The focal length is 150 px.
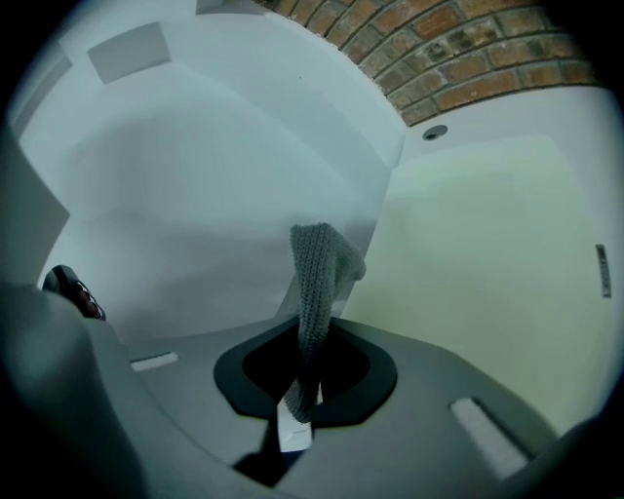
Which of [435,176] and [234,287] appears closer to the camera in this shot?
[435,176]

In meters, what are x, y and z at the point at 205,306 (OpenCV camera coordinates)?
(-0.268, 0.149, 0.301)

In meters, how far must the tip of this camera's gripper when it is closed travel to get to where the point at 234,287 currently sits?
0.30

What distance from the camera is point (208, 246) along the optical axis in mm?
295

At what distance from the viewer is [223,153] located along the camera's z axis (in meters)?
0.28

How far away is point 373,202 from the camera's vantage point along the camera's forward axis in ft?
1.53

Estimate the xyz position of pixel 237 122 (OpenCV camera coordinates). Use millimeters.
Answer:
(-192, -312, 280)

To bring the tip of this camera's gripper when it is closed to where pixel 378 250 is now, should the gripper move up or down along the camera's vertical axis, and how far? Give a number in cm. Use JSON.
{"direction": "up", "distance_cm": 4.7}

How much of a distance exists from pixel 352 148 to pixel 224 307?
512 millimetres

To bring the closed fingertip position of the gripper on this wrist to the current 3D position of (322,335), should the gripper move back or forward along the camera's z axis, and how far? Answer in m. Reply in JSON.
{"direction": "back", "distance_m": 0.027}

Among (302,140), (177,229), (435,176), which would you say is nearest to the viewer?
(435,176)

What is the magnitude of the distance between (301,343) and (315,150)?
448 millimetres

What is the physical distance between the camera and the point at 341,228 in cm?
45.5

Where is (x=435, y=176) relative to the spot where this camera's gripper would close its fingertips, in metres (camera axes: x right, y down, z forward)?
(0.161, -0.141, 0.038)

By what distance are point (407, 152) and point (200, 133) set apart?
0.50 metres

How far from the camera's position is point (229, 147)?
0.933 feet

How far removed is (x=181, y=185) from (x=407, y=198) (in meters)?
0.42

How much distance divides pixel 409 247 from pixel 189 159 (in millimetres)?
442

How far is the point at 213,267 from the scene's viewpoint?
0.31 meters

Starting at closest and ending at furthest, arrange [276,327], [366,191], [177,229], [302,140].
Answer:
1. [276,327]
2. [177,229]
3. [302,140]
4. [366,191]

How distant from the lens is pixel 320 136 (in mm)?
326

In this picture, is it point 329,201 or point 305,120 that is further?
point 329,201

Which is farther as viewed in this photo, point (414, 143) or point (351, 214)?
point (351, 214)

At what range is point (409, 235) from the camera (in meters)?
0.15

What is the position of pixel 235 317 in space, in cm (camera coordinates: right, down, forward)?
(-20.8, 18.9, 34.2)

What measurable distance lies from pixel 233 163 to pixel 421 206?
0.38 meters

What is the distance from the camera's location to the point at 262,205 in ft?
1.13
